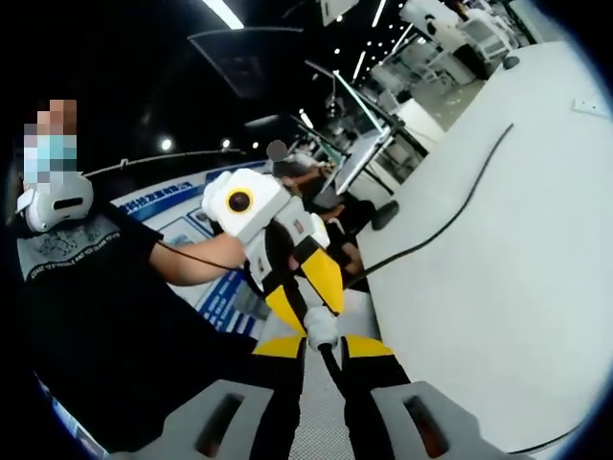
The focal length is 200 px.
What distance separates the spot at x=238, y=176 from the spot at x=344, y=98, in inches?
24 inches
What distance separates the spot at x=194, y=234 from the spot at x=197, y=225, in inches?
5 inches
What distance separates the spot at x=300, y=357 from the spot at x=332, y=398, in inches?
9 inches
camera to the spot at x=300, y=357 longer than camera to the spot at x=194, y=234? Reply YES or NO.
NO
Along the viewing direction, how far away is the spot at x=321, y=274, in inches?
6 inches
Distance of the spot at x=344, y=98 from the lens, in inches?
23 inches
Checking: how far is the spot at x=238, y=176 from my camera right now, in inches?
7 inches
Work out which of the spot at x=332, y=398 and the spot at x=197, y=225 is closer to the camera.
the spot at x=332, y=398
